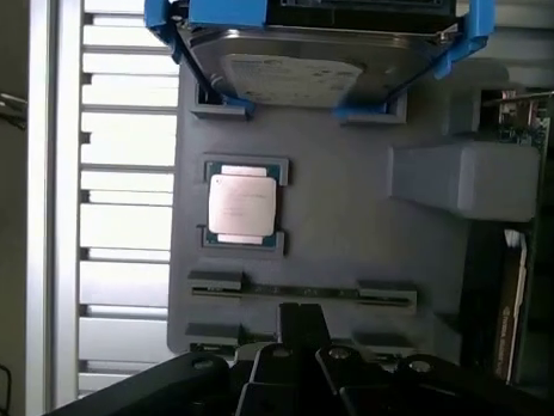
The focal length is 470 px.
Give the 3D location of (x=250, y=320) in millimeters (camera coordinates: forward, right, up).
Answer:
(321, -18, -76)

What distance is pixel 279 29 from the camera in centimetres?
16.0

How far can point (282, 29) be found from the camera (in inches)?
6.28

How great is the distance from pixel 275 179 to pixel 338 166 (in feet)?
0.146

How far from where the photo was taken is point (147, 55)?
0.312 meters

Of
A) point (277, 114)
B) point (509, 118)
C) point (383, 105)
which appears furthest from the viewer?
point (277, 114)

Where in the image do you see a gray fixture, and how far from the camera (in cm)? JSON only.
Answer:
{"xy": [348, 239], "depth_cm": 31.6}

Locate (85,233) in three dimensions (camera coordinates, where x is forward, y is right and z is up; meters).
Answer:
(0.323, -0.133, -0.018)

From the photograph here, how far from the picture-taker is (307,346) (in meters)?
0.125

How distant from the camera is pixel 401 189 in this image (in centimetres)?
28.8

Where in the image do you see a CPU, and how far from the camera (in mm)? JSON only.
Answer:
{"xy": [244, 205], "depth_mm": 299}

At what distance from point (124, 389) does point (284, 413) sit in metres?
0.032

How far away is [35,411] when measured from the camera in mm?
330

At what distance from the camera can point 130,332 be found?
0.330m

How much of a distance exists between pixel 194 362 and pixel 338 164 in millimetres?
223

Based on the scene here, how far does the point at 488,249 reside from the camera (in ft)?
0.855

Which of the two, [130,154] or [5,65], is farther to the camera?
[5,65]

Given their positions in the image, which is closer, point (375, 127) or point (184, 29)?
point (184, 29)

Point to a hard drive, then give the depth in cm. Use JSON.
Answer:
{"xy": [293, 79], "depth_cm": 22.1}

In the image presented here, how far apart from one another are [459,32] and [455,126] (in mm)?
147
